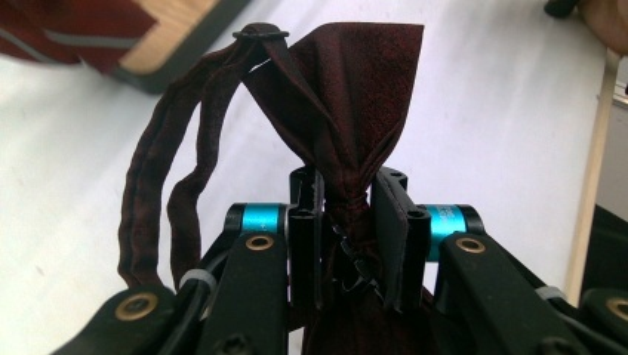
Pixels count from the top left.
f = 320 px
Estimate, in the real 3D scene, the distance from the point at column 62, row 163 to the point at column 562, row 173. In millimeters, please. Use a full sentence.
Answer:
distance from the point at column 62, row 163 to the point at column 562, row 173 is roughly 377 millimetres
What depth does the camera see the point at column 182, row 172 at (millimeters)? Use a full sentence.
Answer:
From the lens, the point at column 182, row 172 is about 235 millimetres away.
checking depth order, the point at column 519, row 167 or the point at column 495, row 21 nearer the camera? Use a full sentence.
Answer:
Depth-wise, of the point at column 519, row 167 and the point at column 495, row 21, the nearer is the point at column 519, row 167.
